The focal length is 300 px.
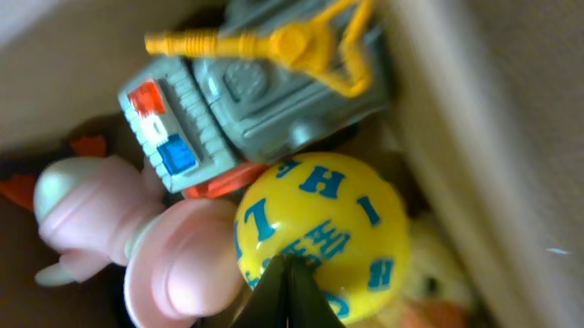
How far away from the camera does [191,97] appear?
0.290 feet

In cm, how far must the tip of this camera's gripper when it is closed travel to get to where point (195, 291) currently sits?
4.2

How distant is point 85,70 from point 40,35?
1.02 inches

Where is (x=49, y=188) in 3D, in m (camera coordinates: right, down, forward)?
(-0.105, 0.011, 0.128)

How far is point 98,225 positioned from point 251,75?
0.104 m

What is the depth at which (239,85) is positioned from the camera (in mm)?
82

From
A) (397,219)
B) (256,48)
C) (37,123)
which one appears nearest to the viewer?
(256,48)

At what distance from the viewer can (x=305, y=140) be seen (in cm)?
8.6

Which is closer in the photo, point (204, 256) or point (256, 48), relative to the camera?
point (256, 48)

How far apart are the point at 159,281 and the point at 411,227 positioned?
0.332ft

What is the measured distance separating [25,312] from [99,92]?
0.340ft

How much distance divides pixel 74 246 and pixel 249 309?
4.52 inches

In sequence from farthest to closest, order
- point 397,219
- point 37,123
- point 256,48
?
point 37,123, point 397,219, point 256,48

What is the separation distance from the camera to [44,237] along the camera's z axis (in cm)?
13.1

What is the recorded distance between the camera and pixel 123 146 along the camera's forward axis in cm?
16.6

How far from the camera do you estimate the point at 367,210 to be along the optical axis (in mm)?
92

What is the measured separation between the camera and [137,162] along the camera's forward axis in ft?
0.535

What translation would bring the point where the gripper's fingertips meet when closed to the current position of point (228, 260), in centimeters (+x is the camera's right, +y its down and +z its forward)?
(-2.4, 0.4, 2.2)

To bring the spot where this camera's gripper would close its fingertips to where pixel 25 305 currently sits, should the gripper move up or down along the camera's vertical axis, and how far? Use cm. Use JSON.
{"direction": "down", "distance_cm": 2.9}

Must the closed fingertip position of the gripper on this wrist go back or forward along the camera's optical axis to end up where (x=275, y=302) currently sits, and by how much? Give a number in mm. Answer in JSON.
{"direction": "back", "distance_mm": 31}

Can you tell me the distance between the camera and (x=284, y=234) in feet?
0.294

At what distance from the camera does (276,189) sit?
95 mm

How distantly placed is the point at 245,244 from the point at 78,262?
0.093 m

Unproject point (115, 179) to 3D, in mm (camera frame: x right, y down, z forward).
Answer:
(-80, 8, 136)

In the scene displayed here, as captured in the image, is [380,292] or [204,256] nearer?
[380,292]

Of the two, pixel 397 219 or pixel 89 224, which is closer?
pixel 397 219

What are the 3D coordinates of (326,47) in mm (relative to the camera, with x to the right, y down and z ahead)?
(9, -29, 74)
